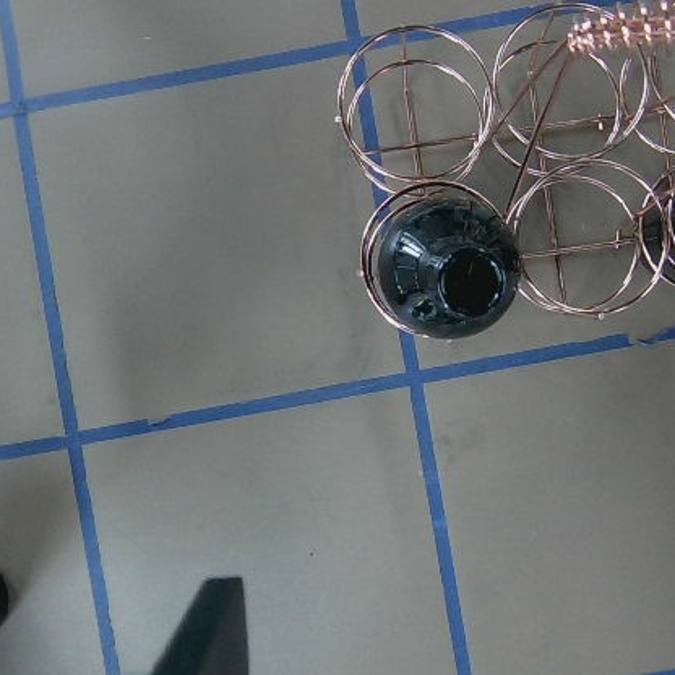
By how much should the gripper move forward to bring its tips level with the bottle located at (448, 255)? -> 12.5 centimetres
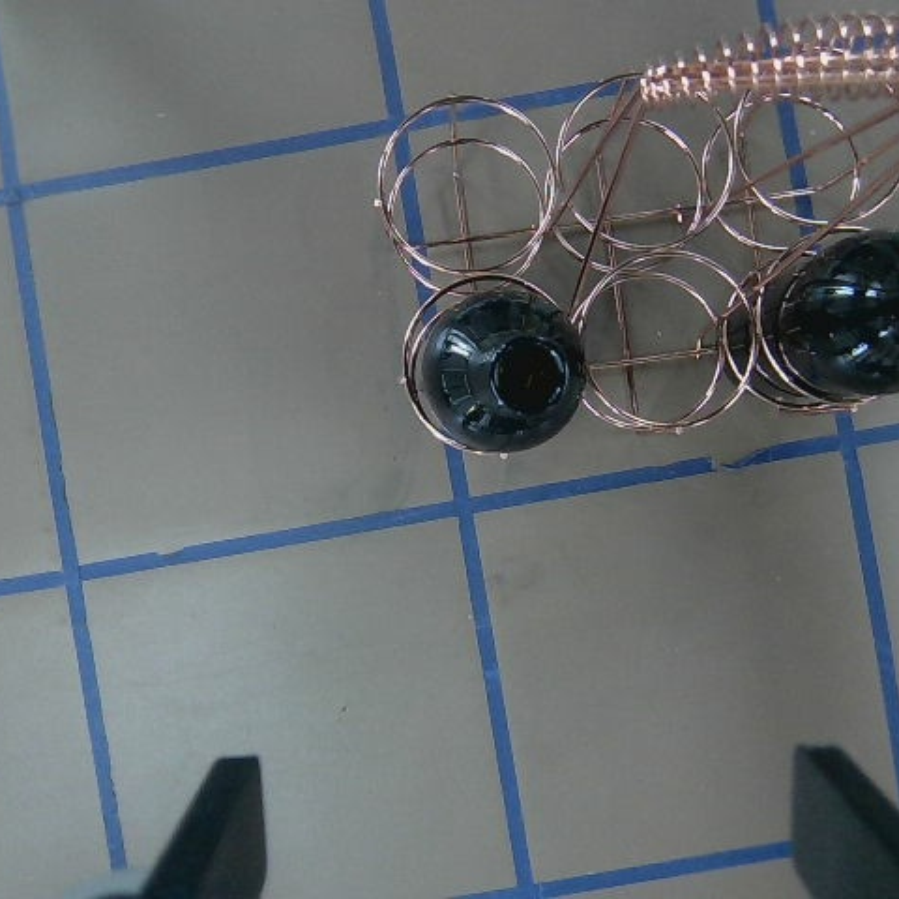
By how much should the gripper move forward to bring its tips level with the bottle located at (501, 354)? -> 12.6 centimetres
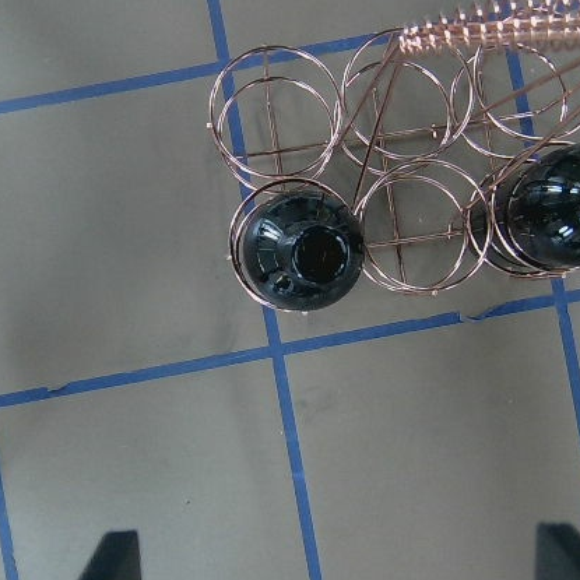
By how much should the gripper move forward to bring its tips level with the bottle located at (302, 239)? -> 12.7 centimetres
